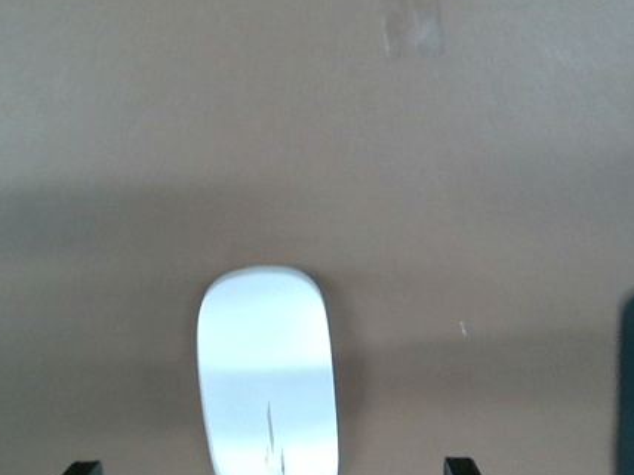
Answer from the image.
[request] distance from pixel [590, 351] to pixel [181, 73] in mm? Roughly is fine.
[reply] ~220 millimeters
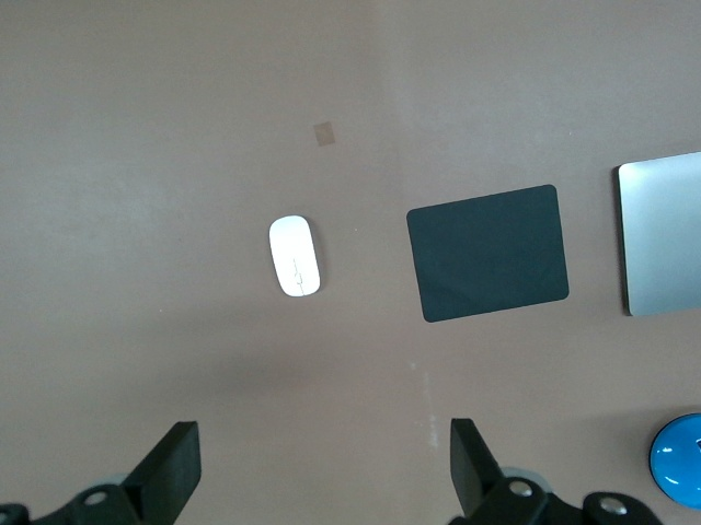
[request] distance from pixel [523, 429] to pixel [251, 278] in mm? Roughly is fine.
[reply] ~456 millimeters
